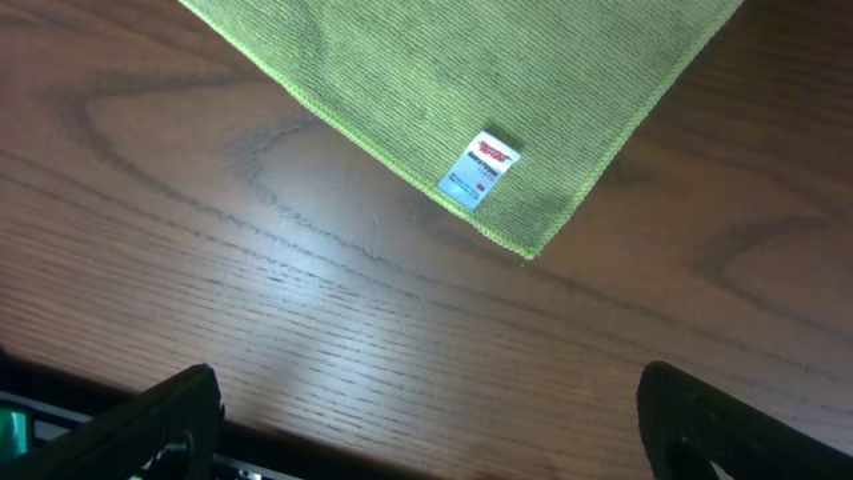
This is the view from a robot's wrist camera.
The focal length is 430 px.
width (the small white label) (centimeters)	2.1
length (the small white label) (centimeters)	3.5
distance camera to the small white label (centimeters)	20.5
Euclidean distance the green cloth at (453, 80) to the small white label at (479, 170) (centimeters)	4.3
